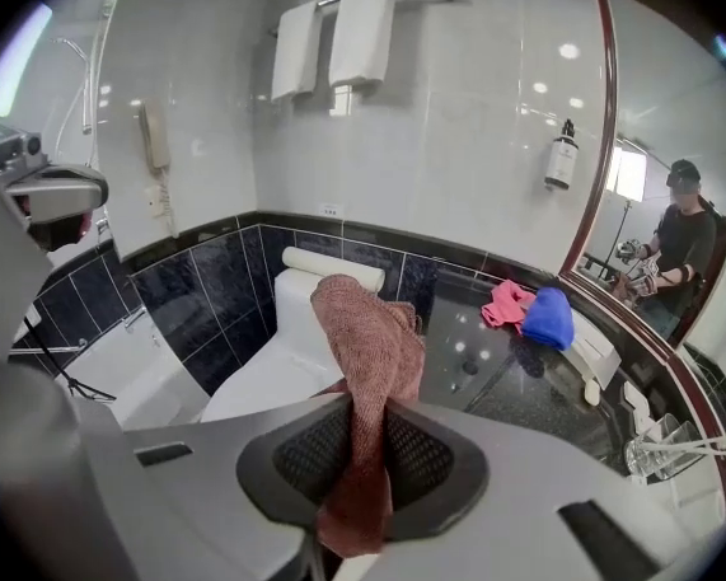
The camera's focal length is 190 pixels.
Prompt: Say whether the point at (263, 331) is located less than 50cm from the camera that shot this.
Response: No

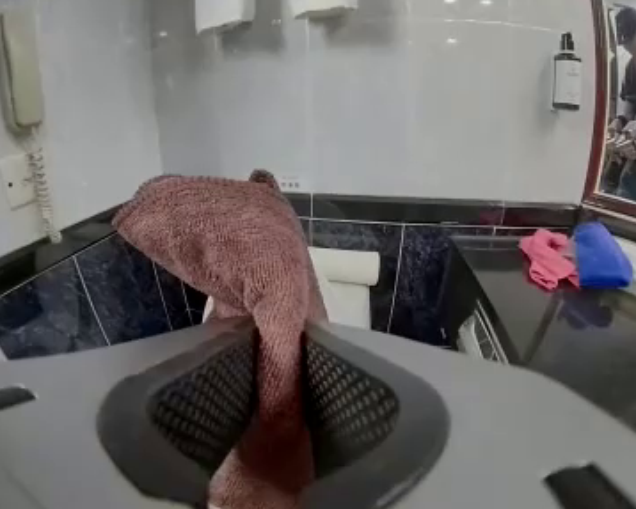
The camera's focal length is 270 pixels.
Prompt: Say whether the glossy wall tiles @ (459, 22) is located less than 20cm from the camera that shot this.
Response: No

